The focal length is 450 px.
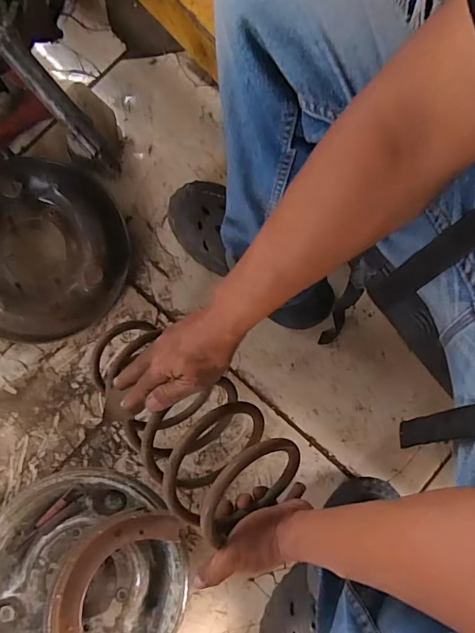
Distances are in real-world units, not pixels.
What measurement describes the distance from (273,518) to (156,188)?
0.533m

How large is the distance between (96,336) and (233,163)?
1.095 ft

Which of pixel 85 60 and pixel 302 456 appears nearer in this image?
pixel 302 456

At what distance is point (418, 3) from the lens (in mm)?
309

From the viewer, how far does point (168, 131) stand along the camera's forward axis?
74.8 cm

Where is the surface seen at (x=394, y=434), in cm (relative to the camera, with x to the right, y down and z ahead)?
(22.8, 17.3, 64.4)

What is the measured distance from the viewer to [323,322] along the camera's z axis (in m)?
0.668

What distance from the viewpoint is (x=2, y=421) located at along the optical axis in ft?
2.096

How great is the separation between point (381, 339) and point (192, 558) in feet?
1.377

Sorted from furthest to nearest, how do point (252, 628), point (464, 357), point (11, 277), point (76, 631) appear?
point (11, 277)
point (252, 628)
point (76, 631)
point (464, 357)

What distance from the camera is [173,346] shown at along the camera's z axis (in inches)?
17.04

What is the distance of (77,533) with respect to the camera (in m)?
0.569

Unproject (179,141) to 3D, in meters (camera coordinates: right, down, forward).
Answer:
(-0.094, -0.278, 0.742)

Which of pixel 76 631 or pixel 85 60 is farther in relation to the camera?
pixel 85 60

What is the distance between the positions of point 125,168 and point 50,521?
0.536 meters

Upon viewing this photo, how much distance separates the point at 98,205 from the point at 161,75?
0.266 meters

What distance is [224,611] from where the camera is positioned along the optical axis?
0.588 meters

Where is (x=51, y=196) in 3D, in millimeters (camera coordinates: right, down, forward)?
(-273, -173, 663)

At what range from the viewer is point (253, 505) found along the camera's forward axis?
47.9 cm

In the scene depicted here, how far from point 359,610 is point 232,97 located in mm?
490

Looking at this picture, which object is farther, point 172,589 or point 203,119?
point 203,119

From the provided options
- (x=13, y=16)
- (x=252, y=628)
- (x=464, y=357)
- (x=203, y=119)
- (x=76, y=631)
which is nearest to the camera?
(x=464, y=357)

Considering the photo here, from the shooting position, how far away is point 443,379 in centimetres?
53.4
